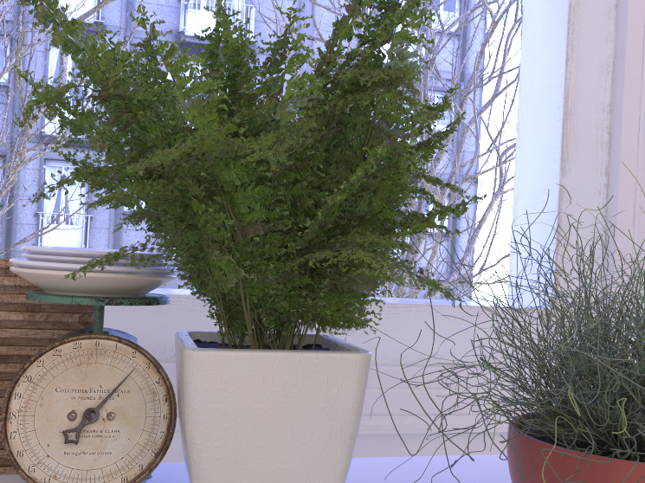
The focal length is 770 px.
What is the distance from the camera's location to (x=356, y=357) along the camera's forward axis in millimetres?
665

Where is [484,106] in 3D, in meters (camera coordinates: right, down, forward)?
(0.61, -0.51, 2.89)

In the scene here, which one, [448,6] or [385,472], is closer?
[385,472]

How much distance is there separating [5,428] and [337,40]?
0.46 meters

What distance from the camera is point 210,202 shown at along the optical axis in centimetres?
65

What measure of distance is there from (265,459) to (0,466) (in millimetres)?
370

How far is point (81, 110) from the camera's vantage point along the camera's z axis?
635 mm

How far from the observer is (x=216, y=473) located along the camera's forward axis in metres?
0.65

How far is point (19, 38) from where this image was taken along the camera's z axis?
2.61m

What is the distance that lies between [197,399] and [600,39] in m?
1.14

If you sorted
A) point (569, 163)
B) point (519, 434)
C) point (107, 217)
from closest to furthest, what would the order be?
point (519, 434), point (569, 163), point (107, 217)

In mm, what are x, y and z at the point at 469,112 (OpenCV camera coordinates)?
(955, -840, 4956)

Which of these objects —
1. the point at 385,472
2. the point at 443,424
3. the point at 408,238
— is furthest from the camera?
the point at 408,238

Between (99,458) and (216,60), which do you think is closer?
(216,60)

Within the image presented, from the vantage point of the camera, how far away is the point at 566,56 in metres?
1.42

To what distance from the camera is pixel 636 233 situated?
1411 mm

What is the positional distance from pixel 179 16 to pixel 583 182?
356 cm

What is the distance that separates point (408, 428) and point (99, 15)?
378cm

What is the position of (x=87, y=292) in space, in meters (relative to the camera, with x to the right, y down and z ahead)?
(-0.23, 0.05, 0.75)

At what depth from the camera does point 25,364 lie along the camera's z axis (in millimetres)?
736

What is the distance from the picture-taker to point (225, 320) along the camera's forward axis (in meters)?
0.68

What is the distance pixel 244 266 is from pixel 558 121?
98 cm

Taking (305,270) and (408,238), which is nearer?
(305,270)
